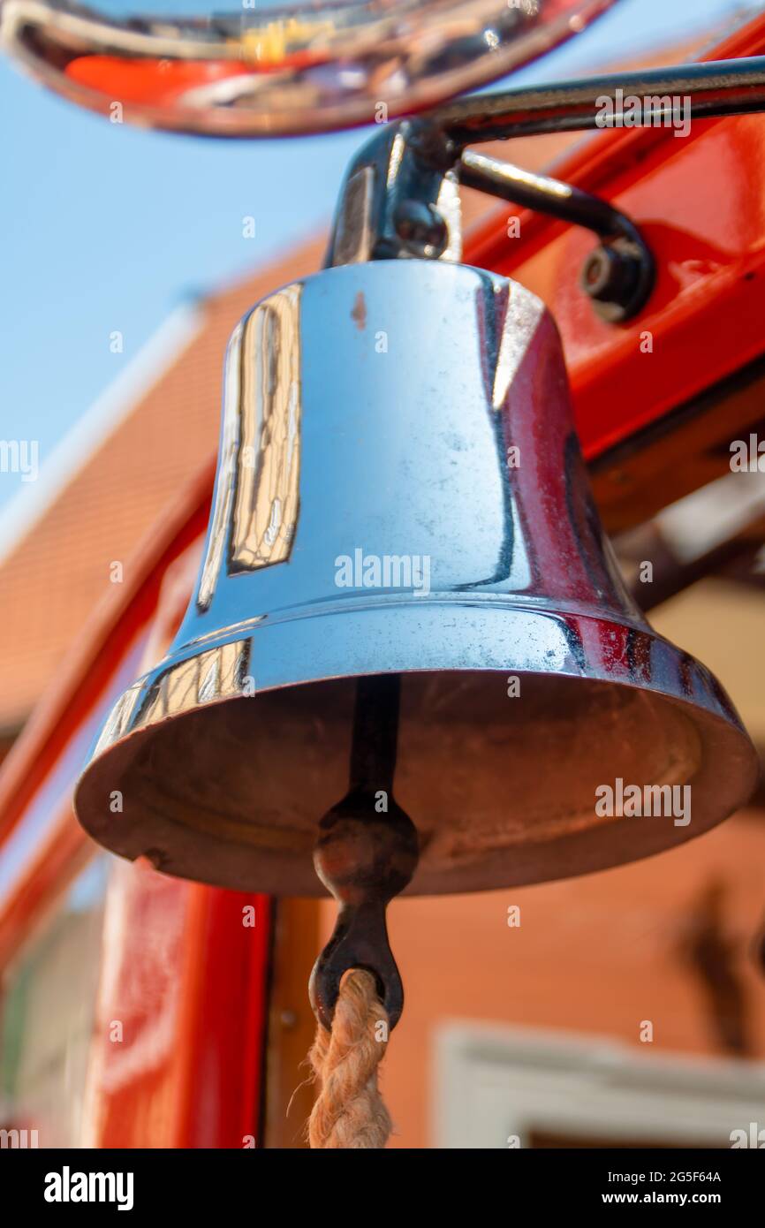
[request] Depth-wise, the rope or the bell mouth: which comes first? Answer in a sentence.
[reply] The nearer to the camera, of the rope and the bell mouth, is the rope.
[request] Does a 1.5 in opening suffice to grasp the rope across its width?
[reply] yes
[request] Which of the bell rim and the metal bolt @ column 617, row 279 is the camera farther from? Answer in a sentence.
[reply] Of the pair the bell rim and the metal bolt @ column 617, row 279, the one farther out is the metal bolt.
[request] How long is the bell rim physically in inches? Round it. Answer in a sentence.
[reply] Taking its longest dimension, the bell rim measures about 9 in.
